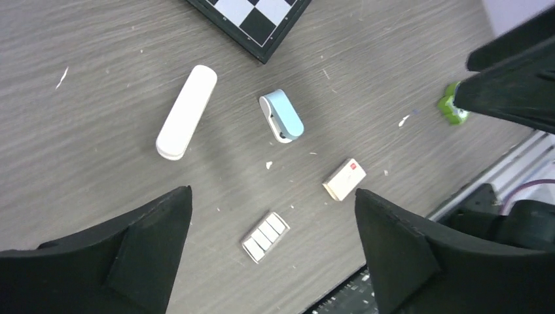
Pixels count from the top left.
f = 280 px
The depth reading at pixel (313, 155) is 0.383 metres.
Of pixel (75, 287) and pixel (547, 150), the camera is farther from pixel (547, 150).
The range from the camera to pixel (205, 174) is 0.334 metres.
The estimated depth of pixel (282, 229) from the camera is 0.357 metres.
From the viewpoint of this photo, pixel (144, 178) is 0.311 metres away.
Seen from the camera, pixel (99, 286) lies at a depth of 0.071 metres.
